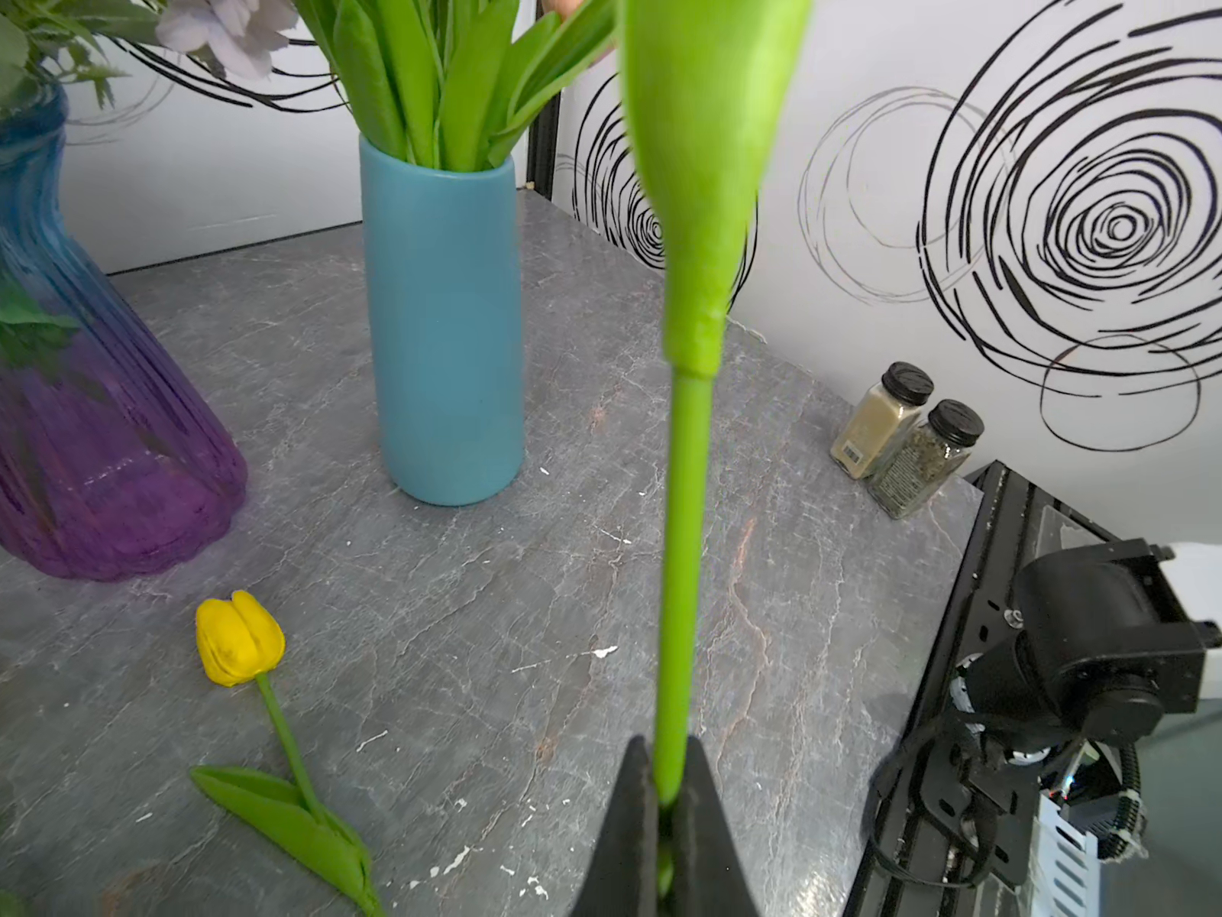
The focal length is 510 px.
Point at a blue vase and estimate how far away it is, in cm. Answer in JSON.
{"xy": [444, 291], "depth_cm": 26.9}
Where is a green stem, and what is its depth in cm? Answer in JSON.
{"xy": [266, 689], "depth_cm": 26.7}
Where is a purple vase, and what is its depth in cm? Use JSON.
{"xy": [92, 460], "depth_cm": 24.9}
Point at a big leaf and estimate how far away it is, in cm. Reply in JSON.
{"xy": [266, 800], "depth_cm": 24.0}
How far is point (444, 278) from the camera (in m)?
0.264
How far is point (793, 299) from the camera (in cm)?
64.9
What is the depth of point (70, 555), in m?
0.263
